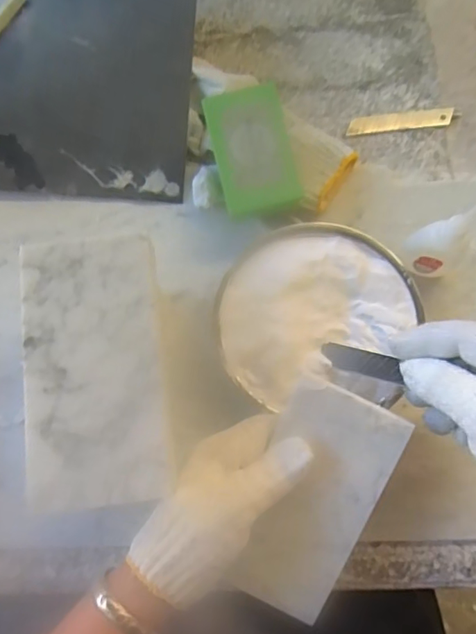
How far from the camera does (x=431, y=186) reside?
1.437 feet

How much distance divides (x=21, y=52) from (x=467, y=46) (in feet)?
1.321

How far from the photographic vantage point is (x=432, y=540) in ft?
1.256

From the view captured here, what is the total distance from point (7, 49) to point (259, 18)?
0.757 ft

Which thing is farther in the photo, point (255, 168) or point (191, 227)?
point (191, 227)

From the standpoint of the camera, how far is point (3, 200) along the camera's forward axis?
42.9cm

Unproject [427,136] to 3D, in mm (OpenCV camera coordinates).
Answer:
(170, -161, 457)

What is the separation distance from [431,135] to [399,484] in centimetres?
30.3

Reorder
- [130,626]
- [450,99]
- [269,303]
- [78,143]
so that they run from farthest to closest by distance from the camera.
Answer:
[450,99], [78,143], [269,303], [130,626]

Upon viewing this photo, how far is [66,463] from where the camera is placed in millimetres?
276

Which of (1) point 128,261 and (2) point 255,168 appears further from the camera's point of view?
(2) point 255,168

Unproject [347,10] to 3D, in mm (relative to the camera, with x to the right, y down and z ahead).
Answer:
(105, -292, 486)

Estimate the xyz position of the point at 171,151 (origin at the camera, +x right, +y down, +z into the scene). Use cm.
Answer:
(-5.5, -13.8, 42.7)

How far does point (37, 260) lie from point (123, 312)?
0.062 metres

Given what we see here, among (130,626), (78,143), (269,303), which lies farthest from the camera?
(78,143)

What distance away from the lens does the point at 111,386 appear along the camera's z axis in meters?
0.287

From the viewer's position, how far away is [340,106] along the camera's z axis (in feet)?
1.517

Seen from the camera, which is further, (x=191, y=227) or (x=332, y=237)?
(x=191, y=227)

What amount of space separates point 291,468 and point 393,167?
0.283 meters

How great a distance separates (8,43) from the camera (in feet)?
1.438

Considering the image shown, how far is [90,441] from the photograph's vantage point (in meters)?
0.280

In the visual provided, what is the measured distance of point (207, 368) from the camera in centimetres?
40.1

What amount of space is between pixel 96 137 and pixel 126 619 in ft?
1.153
